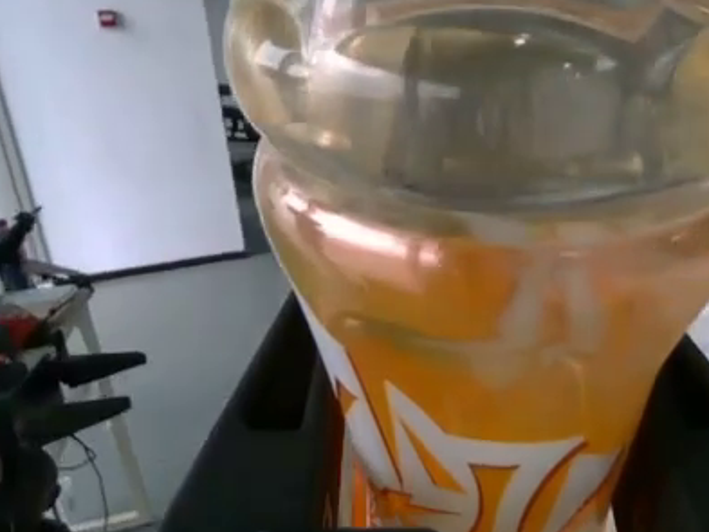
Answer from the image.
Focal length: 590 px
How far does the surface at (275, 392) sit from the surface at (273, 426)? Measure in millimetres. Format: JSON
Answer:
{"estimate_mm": 6}
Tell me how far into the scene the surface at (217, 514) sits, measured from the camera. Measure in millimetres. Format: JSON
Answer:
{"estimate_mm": 71}
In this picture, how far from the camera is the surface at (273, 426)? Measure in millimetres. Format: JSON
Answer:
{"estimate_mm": 86}
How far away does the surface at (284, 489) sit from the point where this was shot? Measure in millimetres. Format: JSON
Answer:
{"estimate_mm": 74}
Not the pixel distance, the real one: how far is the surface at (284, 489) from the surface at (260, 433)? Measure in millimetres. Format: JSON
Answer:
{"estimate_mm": 11}
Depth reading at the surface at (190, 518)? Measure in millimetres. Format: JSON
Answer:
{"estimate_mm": 71}
